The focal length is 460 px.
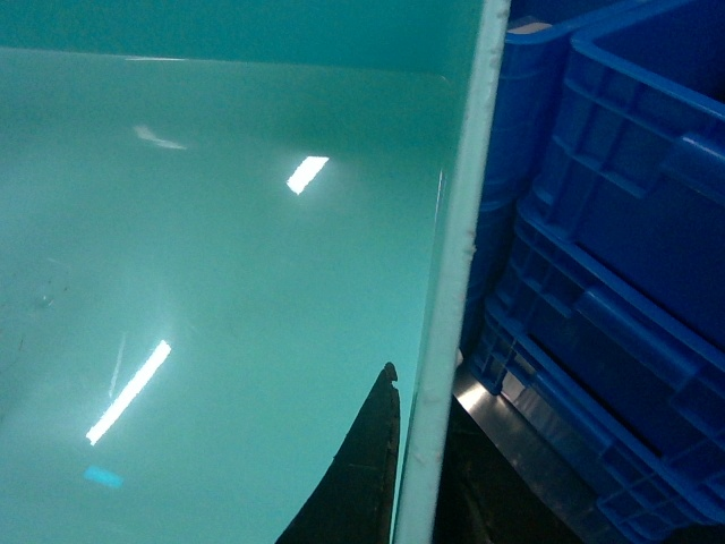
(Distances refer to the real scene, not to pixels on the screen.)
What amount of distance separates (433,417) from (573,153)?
1.170 feet

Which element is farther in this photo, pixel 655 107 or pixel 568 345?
pixel 568 345

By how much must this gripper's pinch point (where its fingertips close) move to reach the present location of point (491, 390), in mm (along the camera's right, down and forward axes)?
(176, 146, 597)

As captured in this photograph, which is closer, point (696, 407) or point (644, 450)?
point (696, 407)

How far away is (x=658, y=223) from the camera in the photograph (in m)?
0.329

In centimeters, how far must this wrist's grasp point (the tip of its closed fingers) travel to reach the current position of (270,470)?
7.8

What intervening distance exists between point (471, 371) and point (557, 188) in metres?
0.387

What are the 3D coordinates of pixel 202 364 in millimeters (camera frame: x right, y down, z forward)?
(-60, 30, 162)

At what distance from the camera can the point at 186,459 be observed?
0.153 metres

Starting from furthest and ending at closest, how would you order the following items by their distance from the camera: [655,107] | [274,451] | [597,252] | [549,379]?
[549,379] → [597,252] → [655,107] → [274,451]

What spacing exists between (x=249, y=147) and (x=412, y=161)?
0.065 meters

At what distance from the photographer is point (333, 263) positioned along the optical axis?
165 millimetres

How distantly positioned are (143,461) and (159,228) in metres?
0.087

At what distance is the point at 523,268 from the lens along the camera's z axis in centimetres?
48.3

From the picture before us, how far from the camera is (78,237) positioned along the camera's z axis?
0.188m

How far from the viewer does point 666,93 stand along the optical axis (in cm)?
28.4

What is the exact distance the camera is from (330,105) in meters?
0.182

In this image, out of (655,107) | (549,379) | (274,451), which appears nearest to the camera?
(274,451)

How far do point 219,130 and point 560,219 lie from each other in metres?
0.329

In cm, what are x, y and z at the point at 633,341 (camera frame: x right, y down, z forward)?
(22.4, 5.2, 38.5)

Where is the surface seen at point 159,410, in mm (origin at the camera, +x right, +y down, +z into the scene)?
(-75, 46, 160)

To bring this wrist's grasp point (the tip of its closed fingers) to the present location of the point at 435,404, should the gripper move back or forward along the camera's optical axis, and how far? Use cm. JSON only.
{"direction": "back", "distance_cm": 3.0}

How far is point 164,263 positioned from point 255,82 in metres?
0.084

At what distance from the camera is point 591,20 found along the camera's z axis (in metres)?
0.354

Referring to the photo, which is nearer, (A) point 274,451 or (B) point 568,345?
(A) point 274,451

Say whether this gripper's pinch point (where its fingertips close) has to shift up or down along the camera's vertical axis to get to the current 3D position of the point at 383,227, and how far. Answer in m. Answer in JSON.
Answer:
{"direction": "up", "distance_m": 0.043}

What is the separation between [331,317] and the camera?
0.161 m
